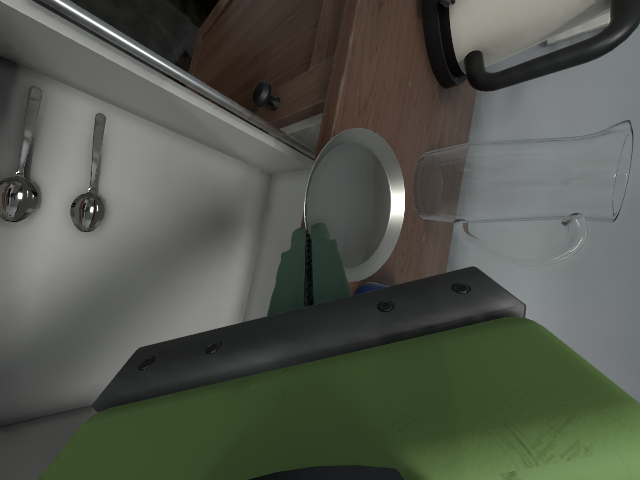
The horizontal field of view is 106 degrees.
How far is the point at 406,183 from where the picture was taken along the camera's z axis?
0.362m

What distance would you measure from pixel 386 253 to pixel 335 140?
125 mm

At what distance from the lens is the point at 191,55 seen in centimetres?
84.3

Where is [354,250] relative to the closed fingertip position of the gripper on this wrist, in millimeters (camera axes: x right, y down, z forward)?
(38, 10, 44)

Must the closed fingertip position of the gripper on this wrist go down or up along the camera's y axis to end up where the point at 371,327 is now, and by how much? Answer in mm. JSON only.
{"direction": "down", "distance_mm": 22}

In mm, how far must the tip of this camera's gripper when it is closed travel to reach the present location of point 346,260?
53

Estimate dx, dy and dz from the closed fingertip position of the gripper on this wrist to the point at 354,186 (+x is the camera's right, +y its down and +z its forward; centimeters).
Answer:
(3.6, -4.8, 3.2)

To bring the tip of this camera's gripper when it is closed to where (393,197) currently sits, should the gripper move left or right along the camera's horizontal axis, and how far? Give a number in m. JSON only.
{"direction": "right", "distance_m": 0.083}

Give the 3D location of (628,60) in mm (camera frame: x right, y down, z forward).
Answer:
(526, -306, 414)

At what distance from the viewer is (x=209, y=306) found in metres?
0.399

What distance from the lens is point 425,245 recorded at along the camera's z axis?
43.7cm

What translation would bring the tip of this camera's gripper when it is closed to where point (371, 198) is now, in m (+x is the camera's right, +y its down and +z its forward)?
(0.055, -0.040, 0.050)

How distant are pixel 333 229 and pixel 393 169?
93 mm

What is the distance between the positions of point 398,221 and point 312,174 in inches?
4.76

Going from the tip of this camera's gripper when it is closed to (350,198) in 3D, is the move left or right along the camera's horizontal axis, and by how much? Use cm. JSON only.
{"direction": "right", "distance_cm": 3.3}

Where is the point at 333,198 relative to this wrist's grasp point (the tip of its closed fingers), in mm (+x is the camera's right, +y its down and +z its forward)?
(17, -35, 18)

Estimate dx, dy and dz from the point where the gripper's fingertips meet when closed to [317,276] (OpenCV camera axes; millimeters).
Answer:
(4, 17, -73)

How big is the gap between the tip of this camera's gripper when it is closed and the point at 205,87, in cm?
18.1

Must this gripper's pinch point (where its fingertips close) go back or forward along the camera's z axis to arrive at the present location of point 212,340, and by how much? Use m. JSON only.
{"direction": "back", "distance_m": 0.113}

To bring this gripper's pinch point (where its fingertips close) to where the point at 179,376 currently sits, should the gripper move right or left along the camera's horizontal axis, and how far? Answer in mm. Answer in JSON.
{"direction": "left", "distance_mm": 31}
